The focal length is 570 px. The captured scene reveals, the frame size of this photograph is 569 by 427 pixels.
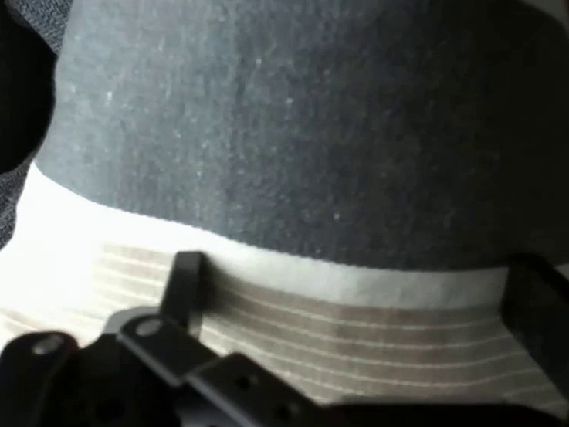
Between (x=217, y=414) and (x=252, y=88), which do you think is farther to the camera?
(x=252, y=88)

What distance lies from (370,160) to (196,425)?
73 millimetres

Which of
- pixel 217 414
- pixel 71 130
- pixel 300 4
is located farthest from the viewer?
pixel 71 130

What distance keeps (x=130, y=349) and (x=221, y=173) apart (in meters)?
0.051

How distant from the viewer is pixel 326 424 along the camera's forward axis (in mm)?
80

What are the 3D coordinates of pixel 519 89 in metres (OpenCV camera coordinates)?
(0.059, -0.032, 0.149)

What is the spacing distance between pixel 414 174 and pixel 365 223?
17 millimetres

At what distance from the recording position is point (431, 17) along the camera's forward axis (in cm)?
13.1

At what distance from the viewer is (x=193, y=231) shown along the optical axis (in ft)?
0.486

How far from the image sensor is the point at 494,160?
0.486ft

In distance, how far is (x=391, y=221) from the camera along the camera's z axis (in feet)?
0.465

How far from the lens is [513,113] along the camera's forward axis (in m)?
0.149

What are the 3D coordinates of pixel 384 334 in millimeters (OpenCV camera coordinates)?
(26, 32, 150)

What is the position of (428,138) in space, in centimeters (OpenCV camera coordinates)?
(3.4, -1.8, 13.9)

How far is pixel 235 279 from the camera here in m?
0.149

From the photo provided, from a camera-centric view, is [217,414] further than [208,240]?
No

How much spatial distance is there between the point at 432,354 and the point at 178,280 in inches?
2.77

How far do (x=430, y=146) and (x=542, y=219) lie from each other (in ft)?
0.148

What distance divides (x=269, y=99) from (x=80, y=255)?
0.262ft

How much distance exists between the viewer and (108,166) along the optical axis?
157 millimetres

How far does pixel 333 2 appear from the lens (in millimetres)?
128

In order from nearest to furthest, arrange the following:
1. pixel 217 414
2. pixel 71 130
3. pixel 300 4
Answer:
pixel 217 414 < pixel 300 4 < pixel 71 130

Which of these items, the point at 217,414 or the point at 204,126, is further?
the point at 204,126
